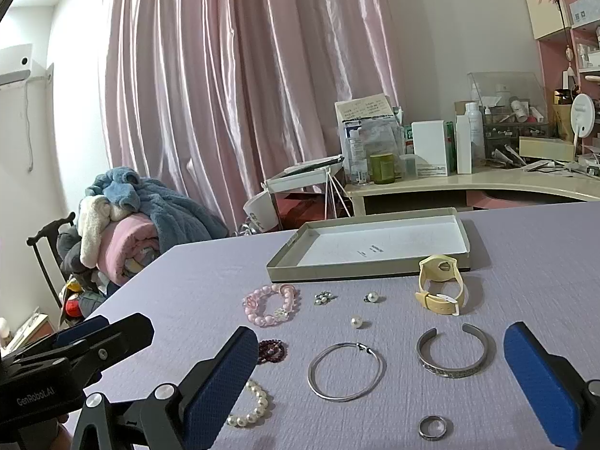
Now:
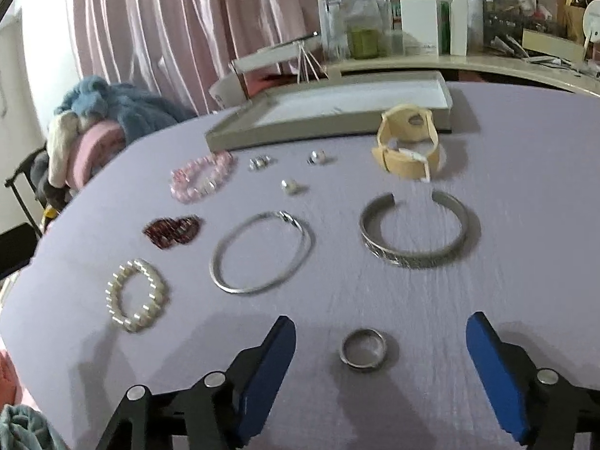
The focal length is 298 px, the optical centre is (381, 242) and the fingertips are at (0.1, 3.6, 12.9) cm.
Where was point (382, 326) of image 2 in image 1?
[441, 413]
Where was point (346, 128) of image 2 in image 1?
[389, 271]
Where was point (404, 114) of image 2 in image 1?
[436, 262]
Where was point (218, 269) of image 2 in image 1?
[315, 383]
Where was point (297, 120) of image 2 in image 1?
[349, 263]
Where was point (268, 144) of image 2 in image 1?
[325, 280]
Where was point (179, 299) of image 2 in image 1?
[282, 404]
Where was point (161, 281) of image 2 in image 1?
[263, 390]
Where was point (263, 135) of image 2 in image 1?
[321, 273]
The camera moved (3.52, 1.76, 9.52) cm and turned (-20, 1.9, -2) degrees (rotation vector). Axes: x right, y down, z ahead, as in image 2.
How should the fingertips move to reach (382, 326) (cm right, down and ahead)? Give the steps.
In image 1: (441, 413)
Lens distortion: too large to triangulate
Depth by eye ≈ 13.8 cm
Right of the camera = (x - centre x) × depth / focal length = (382 - 381) × 13.8 / 298 = 0.0 cm
Down from the camera = (y - centre y) × depth / focal length = (326 - 242) × 13.8 / 298 = 3.9 cm
From the fingertips = (right, down, depth) - fingertips = (0.0, 3.9, 13.8) - (0.1, 3.6, 12.9) = (-0.1, 0.3, 0.9) cm
Would the fingertips close on that exact spot? maybe
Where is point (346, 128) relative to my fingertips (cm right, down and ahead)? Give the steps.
In image 1: (389, 271)
Lens distortion: too large to triangulate
Depth by eye ≈ 28.7 cm
Right of the camera ≈ -3.6 cm
Down from the camera ≈ -11.7 cm
From the fingertips = (right, down, depth) - fingertips = (-3.6, -11.7, 28.7) - (0.1, 3.6, 12.9) = (-3.7, -15.3, 15.8) cm
Would the fingertips close on that exact spot? no
